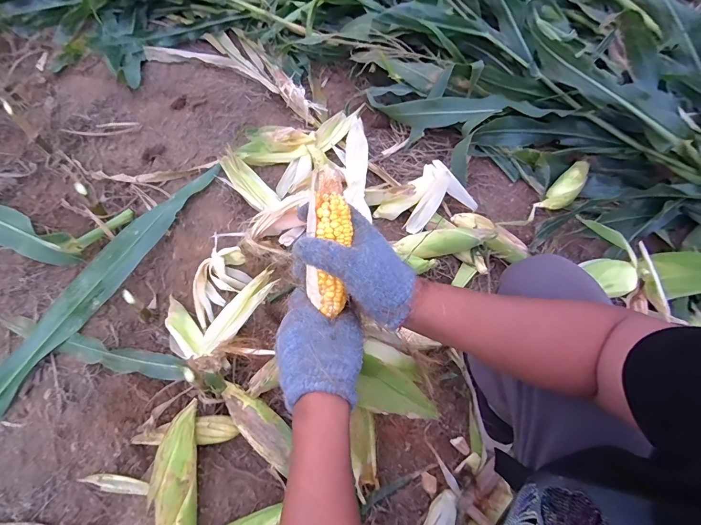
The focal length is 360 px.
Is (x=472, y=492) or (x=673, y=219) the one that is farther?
(x=673, y=219)

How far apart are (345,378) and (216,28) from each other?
5.211 feet

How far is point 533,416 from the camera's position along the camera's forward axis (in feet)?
1.418

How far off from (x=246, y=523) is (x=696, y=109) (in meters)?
1.492

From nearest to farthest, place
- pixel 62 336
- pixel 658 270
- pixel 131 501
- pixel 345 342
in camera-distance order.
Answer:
pixel 345 342, pixel 131 501, pixel 62 336, pixel 658 270

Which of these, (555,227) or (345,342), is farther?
(555,227)

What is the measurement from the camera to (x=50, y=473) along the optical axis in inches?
27.49

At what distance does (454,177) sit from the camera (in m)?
1.012

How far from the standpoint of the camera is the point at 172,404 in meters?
0.768

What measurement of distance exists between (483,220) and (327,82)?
0.776 m

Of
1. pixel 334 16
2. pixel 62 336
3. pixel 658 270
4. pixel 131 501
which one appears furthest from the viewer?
pixel 334 16

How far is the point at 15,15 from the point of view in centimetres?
140.5

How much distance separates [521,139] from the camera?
1079mm

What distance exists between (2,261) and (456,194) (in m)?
1.208

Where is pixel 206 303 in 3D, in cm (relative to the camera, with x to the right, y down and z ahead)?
(-35.1, 9.9, 86.9)

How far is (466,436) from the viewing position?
0.745 m

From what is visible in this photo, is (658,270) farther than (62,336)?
Yes

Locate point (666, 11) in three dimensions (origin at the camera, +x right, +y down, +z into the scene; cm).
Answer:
(94.6, -75.2, 107.0)

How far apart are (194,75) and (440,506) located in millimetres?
1530

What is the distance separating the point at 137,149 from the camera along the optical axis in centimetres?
114.2

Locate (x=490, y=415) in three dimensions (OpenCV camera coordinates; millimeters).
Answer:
(280, 308, 716)

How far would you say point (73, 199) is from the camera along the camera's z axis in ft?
3.422

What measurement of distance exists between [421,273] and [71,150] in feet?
3.804
